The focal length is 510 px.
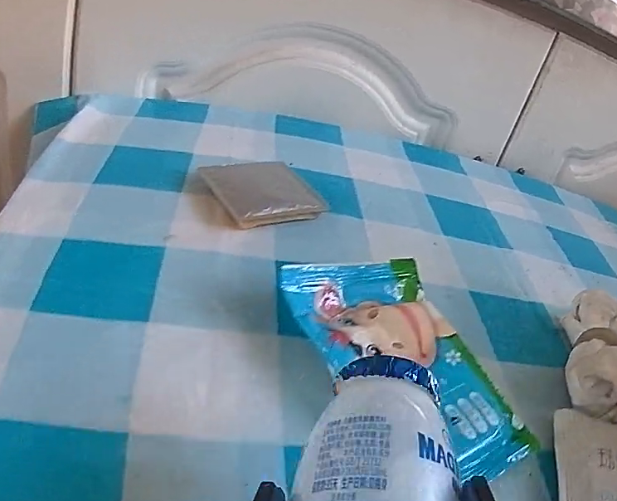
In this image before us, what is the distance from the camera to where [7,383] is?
168 mm

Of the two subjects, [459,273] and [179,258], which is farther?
[459,273]

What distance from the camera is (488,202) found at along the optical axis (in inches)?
15.71

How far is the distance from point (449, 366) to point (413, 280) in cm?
5.1

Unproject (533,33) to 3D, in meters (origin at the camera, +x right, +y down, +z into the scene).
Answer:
(0.194, -0.210, 0.406)

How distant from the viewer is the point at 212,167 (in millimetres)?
312

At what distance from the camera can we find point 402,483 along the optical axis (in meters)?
0.087

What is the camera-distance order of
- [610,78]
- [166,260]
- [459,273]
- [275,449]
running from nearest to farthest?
[275,449], [166,260], [459,273], [610,78]

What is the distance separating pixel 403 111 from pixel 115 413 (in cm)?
37.0

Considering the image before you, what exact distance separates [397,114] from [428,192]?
0.109 m

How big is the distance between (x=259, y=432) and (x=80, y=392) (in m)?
0.071

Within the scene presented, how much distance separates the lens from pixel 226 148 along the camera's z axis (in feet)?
1.186

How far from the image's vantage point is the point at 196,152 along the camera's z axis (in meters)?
0.347

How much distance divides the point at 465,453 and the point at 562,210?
342 mm

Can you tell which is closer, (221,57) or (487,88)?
(221,57)

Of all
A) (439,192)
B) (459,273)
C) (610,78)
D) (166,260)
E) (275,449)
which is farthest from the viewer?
(610,78)

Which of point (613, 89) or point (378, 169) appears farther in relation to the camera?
point (613, 89)

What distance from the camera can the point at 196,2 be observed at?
1.217 ft

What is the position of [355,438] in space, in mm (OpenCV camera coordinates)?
(9, 37, 97)

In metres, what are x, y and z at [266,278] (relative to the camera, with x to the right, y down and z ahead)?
(-0.021, 0.013, 0.252)

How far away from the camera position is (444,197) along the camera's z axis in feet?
1.245

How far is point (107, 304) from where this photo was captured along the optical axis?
214 millimetres

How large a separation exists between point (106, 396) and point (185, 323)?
0.050 metres
